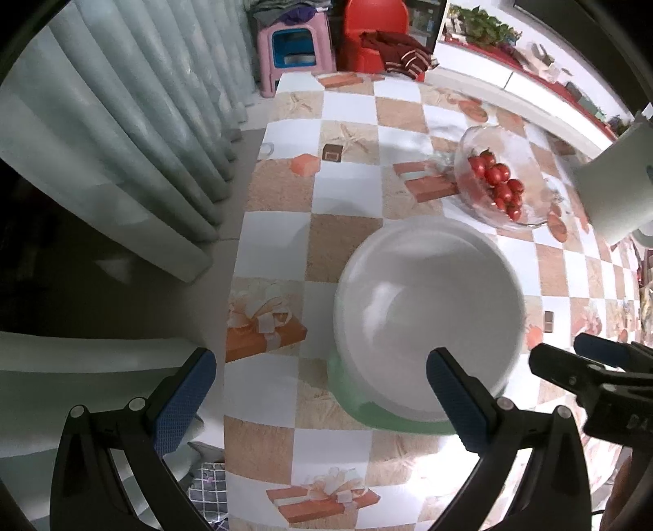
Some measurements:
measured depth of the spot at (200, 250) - 28.7 in.
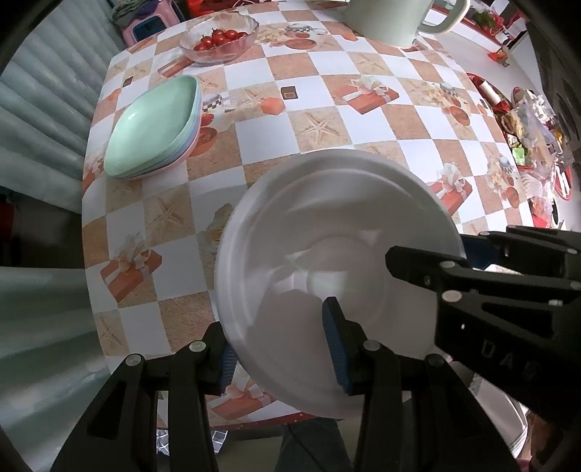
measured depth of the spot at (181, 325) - 8.5 in.
